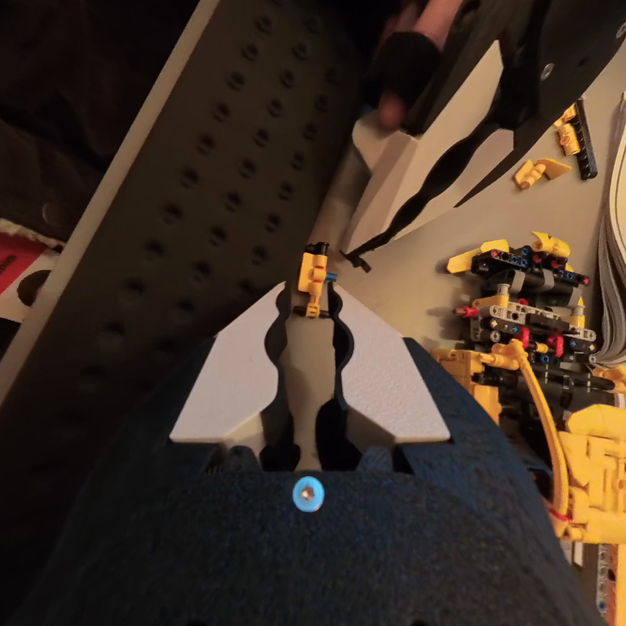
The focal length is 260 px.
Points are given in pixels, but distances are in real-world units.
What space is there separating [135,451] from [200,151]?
0.143 meters

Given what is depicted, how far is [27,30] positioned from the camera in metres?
0.121

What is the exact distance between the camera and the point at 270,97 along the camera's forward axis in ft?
0.499

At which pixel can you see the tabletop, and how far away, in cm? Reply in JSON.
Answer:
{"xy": [389, 284], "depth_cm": 18.4}

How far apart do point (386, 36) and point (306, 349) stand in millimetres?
192

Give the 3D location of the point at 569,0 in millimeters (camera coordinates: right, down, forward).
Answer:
(98, -120, 101)

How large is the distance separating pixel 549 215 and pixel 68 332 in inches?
13.18

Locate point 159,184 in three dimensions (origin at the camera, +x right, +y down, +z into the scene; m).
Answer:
(-0.077, -0.065, 0.132)

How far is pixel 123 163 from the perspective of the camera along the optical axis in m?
0.151

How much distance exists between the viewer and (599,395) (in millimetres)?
157

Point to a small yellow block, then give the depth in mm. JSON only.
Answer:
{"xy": [313, 274], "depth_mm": 163}

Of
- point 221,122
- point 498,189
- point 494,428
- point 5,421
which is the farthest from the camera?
point 498,189

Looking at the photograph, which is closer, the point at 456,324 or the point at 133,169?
the point at 133,169

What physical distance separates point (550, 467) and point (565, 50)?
0.197 m

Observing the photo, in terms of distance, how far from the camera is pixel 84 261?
0.400 ft

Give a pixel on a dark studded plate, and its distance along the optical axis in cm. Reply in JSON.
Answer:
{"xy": [216, 189], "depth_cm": 14.1}

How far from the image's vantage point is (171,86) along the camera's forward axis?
0.158m

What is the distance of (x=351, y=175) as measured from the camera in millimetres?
185

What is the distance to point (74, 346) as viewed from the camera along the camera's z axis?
119mm

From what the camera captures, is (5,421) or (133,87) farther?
(133,87)
